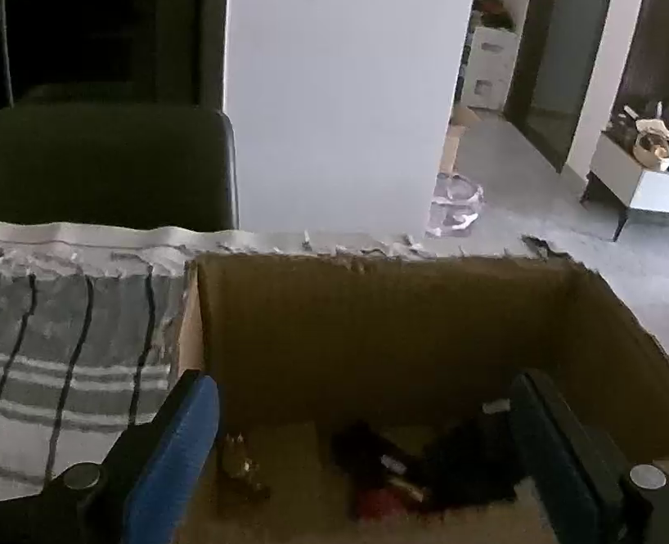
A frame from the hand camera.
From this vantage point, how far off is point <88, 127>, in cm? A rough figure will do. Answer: 54 cm
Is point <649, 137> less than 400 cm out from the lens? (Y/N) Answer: Y
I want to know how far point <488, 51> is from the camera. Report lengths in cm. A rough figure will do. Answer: 305 cm
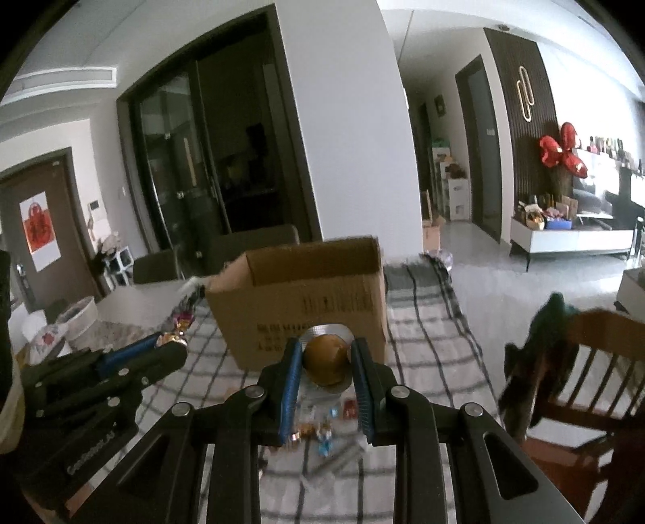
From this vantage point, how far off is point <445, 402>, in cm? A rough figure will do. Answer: 25 cm
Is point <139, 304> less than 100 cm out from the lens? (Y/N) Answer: Y
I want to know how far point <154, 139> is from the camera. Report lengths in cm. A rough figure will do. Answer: 140 cm
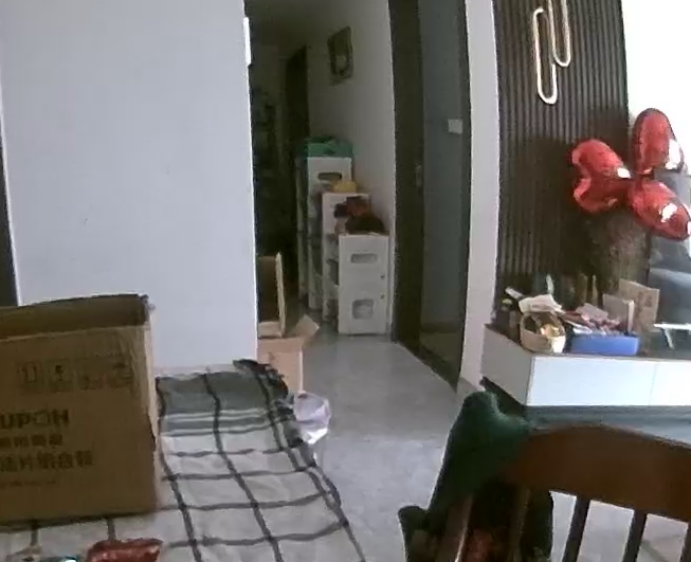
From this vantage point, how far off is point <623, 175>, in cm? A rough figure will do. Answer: 257 cm
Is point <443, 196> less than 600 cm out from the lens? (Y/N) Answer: Y
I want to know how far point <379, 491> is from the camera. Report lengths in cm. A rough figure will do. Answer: 200 cm
